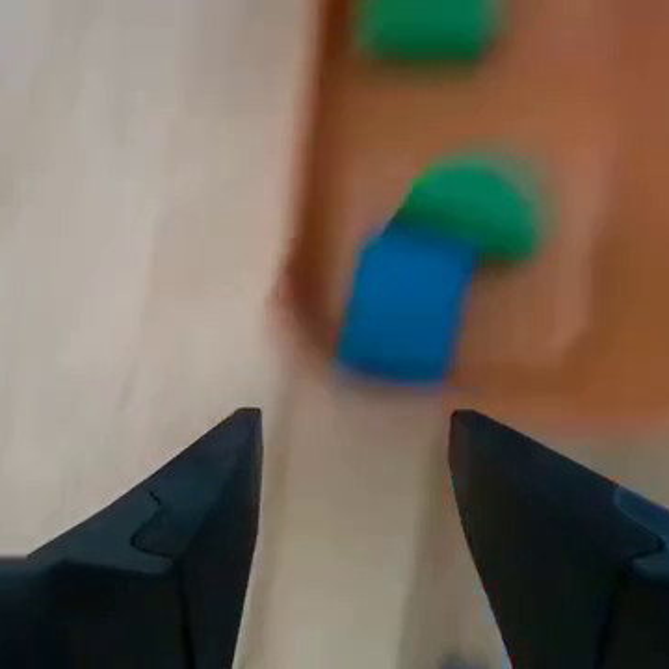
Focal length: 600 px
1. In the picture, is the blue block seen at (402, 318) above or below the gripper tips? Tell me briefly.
The blue block seen at (402, 318) appears above the gripper tips in the picture.
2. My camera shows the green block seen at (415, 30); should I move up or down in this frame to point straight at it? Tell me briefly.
Up in the wrist-cam view.
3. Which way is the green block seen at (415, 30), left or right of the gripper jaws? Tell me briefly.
Going by the photo, right.
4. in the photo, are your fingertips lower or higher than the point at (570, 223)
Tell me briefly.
The fingertips are lower in the photo.
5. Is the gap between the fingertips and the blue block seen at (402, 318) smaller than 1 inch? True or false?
False.
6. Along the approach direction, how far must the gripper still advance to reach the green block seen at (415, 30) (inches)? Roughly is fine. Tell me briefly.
Roughly 4 inches ahead of the tips.
